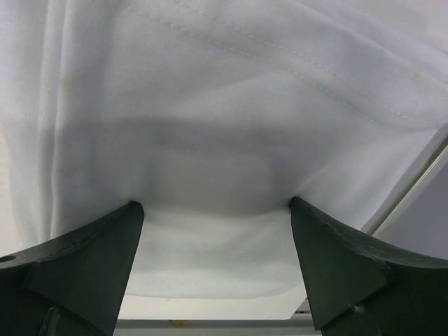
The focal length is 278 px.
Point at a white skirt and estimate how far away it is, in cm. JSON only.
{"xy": [224, 105], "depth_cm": 11.6}
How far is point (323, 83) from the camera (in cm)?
11.9
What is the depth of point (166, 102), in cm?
11.2
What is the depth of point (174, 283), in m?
0.19
